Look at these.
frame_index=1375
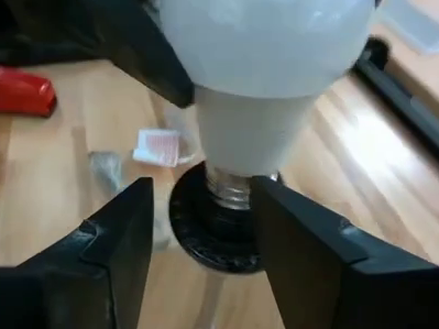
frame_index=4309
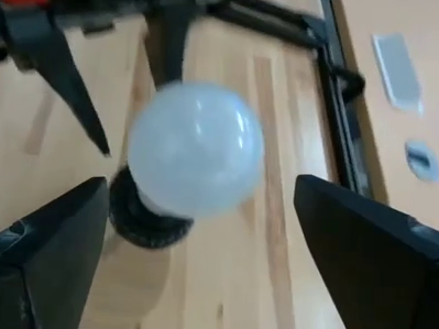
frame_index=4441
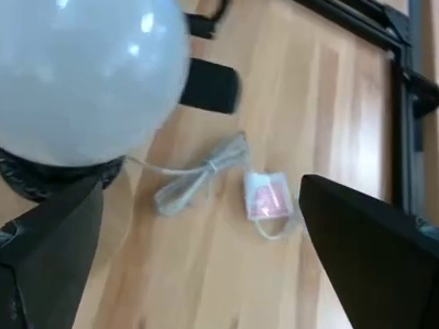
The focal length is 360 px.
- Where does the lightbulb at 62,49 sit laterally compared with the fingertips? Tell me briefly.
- For the lightbulb at 62,49: 0.040 meters left.
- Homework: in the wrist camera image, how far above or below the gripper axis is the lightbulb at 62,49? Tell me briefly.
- 0.043 meters up in the tool frame.
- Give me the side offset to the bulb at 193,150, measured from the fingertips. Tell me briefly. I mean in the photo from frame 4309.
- It comes to 0.005 meters left.
